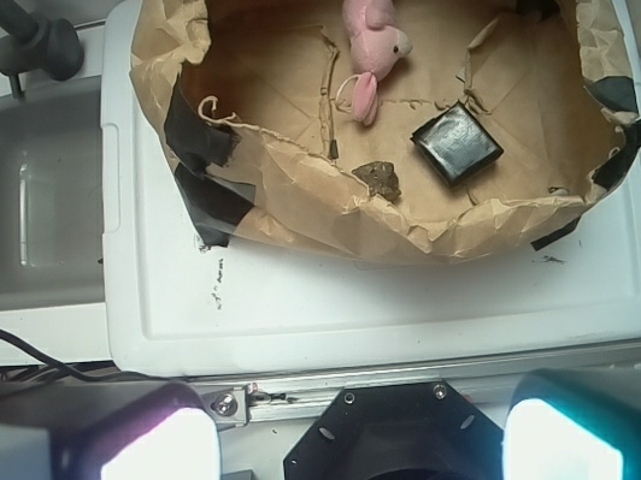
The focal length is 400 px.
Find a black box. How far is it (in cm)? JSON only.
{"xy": [458, 143], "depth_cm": 26.4}
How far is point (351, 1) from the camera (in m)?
0.264
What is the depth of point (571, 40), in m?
0.262
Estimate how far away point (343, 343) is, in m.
0.276
